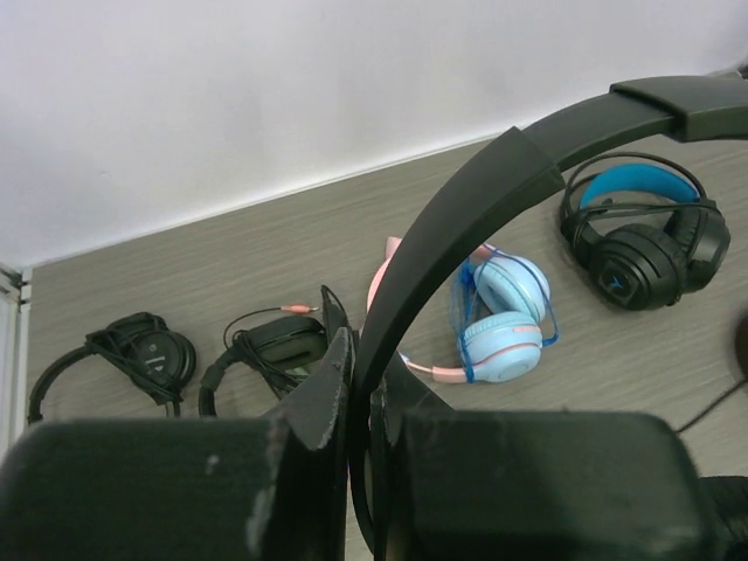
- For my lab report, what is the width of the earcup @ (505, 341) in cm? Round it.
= 8
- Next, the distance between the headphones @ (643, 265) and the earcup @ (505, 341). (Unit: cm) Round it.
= 17
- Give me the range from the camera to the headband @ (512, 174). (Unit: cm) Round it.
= 7
